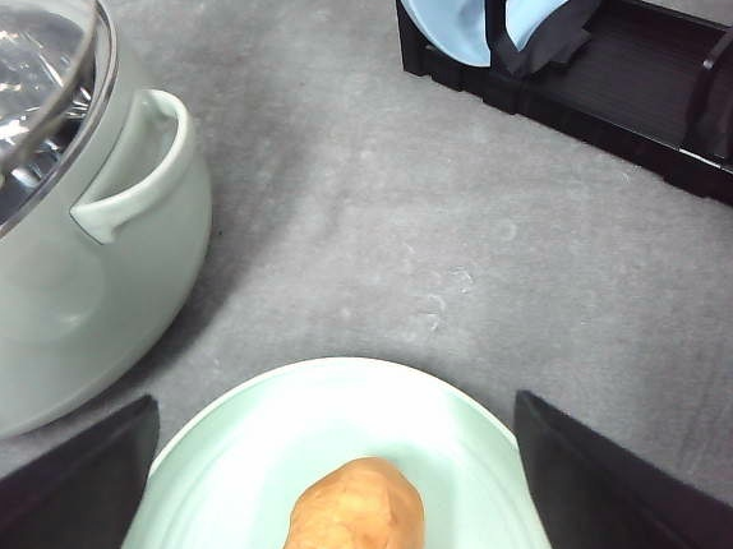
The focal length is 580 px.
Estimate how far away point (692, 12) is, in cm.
40.0
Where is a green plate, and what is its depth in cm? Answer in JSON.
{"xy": [230, 481], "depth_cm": 28.4}
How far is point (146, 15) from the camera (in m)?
0.527
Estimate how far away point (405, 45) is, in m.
0.406
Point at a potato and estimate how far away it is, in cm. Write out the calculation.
Location: (351, 529)
Edges: (290, 518), (424, 518)
Size in pixels = 424 − 290 = 134 px
Actual size ≈ 5.4 cm
Distance from the camera = focal length × actual size / size in pixels = 580 × 5.4 / 134 = 23.4 cm
